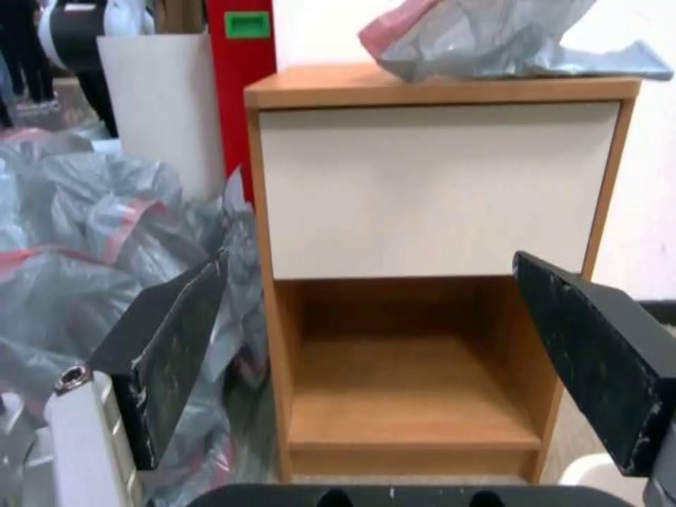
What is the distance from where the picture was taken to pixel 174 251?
565 millimetres

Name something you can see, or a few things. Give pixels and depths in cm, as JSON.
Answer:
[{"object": "bag", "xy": [493, 42], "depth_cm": 31.3}, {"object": "table", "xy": [436, 190], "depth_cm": 36.3}]

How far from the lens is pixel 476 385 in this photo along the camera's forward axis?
577 millimetres

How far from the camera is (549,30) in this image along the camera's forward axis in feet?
1.04

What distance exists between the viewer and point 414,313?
2.398 ft

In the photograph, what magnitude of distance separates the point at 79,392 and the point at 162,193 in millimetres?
739

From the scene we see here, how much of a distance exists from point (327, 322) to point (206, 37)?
614 millimetres

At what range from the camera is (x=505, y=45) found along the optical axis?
31.6 cm

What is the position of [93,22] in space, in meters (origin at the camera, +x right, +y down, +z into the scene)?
(-0.786, -0.558, 1.099)

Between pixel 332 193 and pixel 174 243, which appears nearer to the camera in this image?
pixel 332 193

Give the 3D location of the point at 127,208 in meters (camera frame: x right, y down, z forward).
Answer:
(-0.303, -0.049, 0.493)

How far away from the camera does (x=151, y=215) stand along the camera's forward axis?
535 mm

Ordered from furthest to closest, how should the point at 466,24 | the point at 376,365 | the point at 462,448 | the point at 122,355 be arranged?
the point at 376,365
the point at 462,448
the point at 466,24
the point at 122,355

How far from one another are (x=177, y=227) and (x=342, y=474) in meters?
0.41

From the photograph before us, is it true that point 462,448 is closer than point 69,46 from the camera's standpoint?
Yes

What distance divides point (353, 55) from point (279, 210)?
37.3 centimetres

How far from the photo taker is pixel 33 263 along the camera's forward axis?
0.34m

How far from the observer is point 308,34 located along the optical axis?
24.99 inches
